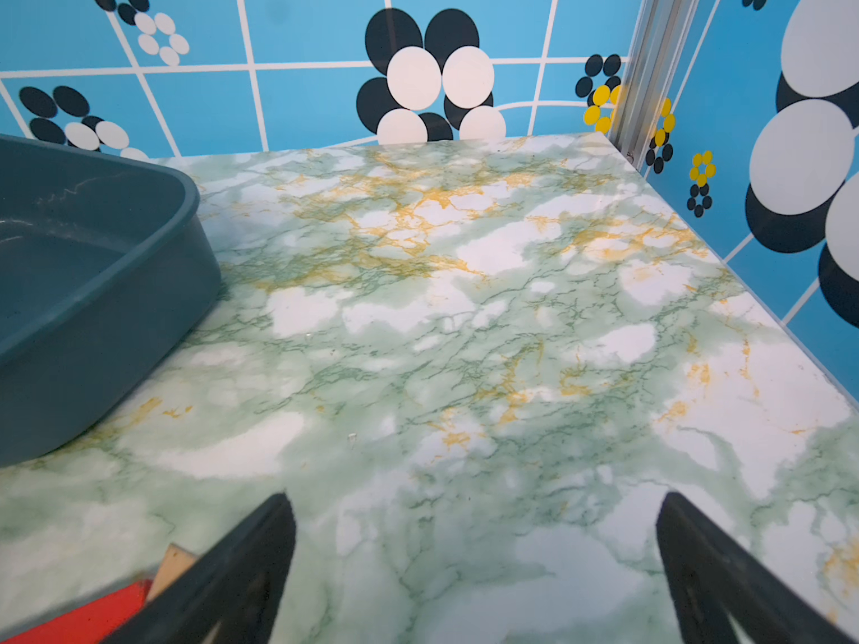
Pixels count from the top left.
To get the tool pointing straight at the red block, which way do I go and by how much? Tell me briefly.
0.126 metres left and 0.060 metres down to line up with the red block.
Find the distance between the red block and the camera. Tell me briefly.
Roughly 0.127 metres from the viewpoint.
